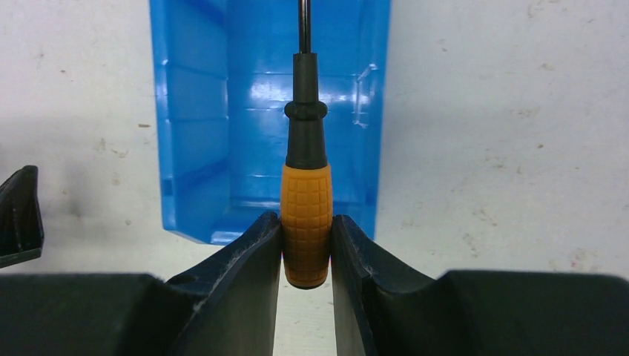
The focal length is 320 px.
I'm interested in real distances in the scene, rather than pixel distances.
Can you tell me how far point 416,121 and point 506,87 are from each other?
0.288ft

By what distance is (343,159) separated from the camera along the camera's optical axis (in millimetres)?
323

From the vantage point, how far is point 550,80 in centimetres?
29.5

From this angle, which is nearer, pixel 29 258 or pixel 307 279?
pixel 307 279

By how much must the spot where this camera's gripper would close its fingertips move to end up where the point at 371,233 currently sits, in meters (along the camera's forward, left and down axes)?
(0.074, -0.044, 0.020)

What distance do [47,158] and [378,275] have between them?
0.412 meters

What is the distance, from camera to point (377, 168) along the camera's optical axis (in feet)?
0.702

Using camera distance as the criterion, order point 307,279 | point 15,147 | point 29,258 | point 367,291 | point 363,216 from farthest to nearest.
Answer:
point 15,147
point 29,258
point 363,216
point 307,279
point 367,291

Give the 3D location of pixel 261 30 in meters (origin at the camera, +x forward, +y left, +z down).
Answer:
(0.304, 0.048, -0.139)

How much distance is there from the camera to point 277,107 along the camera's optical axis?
0.317 metres

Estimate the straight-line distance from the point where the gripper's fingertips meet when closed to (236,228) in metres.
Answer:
0.171

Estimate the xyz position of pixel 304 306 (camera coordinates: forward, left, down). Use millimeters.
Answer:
(360, 8, 145)

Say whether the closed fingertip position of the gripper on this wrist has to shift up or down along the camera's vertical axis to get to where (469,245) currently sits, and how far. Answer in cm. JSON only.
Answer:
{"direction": "down", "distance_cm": 5.2}

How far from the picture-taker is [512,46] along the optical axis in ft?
0.955

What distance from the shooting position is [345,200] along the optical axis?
1.083ft

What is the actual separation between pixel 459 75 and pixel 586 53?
0.368 ft

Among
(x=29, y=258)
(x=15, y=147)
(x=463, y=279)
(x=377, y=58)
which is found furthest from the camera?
(x=15, y=147)

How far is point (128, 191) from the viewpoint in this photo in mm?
349

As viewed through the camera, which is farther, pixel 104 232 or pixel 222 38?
pixel 104 232

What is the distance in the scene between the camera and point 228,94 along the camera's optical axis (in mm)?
317

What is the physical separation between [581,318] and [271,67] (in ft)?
1.021

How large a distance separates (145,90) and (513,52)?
0.358 m

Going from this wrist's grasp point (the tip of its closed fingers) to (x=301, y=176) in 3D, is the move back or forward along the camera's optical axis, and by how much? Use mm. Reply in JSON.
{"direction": "back", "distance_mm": 26}

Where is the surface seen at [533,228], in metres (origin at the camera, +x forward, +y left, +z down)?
(0.324, -0.225, 0.052)

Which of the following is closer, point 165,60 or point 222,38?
point 165,60

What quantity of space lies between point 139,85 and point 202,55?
107 millimetres

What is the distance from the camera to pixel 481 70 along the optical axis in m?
0.298
